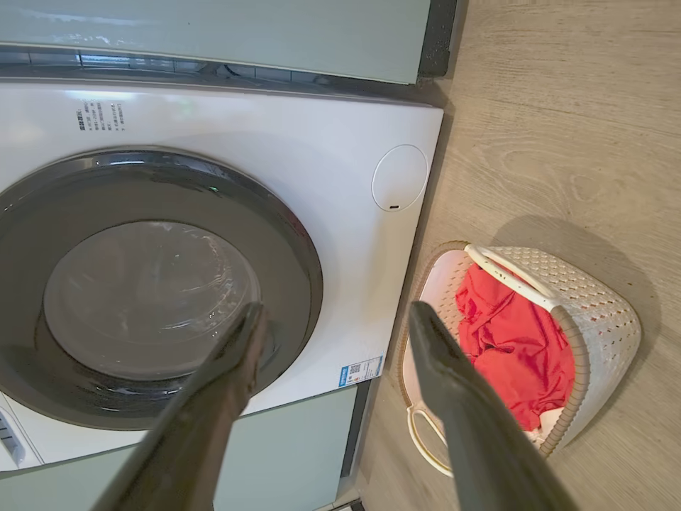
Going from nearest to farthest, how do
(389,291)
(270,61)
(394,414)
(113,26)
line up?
(113,26) < (270,61) < (389,291) < (394,414)

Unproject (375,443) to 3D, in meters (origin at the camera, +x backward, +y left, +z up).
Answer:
(-0.976, -0.097, -0.523)

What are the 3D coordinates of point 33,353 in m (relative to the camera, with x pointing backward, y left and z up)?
(-0.453, 0.416, -0.133)

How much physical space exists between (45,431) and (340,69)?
72.3cm

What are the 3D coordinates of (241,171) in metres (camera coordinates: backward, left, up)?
(-0.470, 0.134, 0.114)

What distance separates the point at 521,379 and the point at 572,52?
1.303 ft

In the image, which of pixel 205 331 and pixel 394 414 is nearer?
pixel 205 331

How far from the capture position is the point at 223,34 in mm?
408

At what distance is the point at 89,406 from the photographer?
0.519 m

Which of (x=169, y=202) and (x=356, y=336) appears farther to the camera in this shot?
(x=356, y=336)

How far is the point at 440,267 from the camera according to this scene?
0.461 metres

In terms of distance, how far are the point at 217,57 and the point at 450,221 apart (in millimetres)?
440

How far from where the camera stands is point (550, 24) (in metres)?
0.430

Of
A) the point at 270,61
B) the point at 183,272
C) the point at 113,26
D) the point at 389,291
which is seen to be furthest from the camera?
the point at 389,291

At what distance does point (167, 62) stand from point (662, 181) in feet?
1.806

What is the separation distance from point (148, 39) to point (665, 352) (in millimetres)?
644

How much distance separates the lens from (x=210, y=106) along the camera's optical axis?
1.390 ft

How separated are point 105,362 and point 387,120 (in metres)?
0.579

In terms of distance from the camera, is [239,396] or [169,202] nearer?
[239,396]

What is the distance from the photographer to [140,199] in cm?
41.4

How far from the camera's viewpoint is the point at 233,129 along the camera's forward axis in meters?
0.445

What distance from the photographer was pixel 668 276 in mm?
342

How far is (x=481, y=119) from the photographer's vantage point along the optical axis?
21.40 inches
